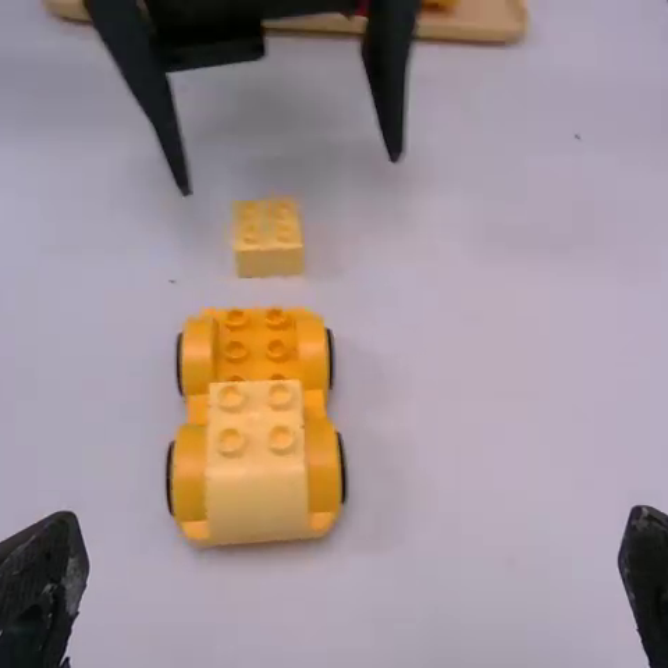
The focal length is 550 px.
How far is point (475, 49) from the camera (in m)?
0.429
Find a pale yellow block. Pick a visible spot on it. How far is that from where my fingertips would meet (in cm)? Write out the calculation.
Where the fingertips would meet: pixel (355, 540), depth ≈ 9.5 cm
Pale yellow block: pixel (258, 483), depth ≈ 17.1 cm
Forward = object depth - fingertip depth = 17.1 - 9.5 = 7.6 cm
Right of the fingertips ≈ -3.0 cm
Down from the fingertips ≈ 1.0 cm
Straight-line distance = √(forward² + right² + down²) = √(7.6² + (-3.0)² + 1.0²) = 8.2 cm
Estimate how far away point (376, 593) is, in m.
0.189
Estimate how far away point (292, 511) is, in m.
0.174
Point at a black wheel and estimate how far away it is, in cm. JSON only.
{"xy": [169, 497], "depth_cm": 18.4}
